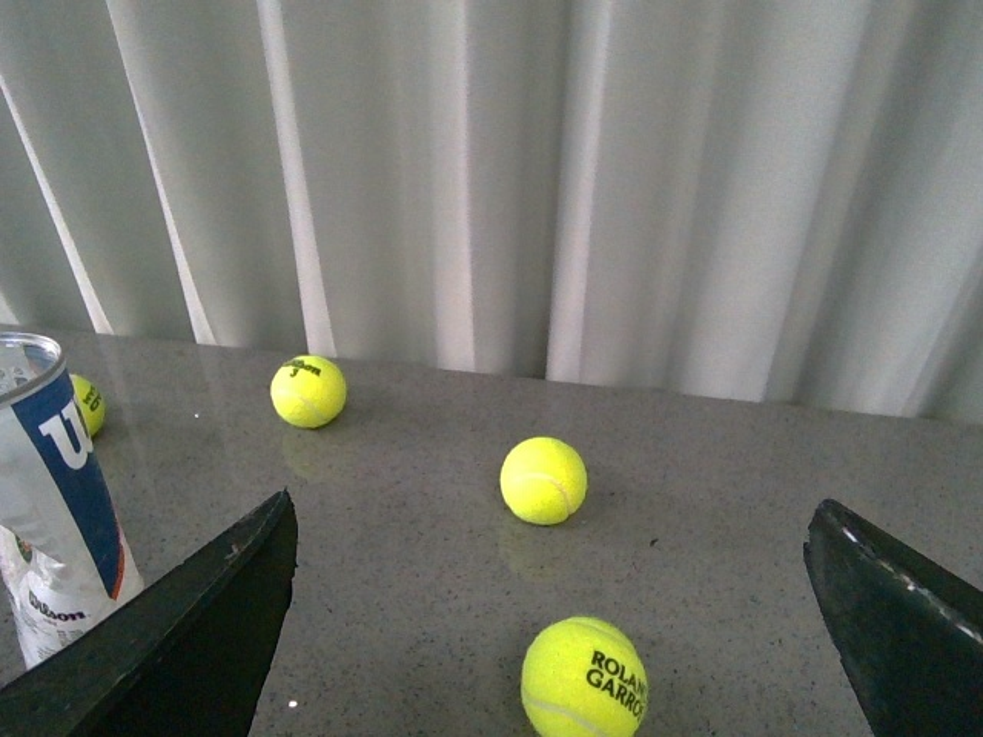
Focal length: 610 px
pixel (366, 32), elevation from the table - 33.6 centimetres.
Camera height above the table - 34.6 centimetres.
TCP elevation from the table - 27.7 centimetres.
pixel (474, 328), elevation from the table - 6.0 centimetres.
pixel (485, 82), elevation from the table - 30.1 centimetres.
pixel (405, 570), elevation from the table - 0.0 centimetres.
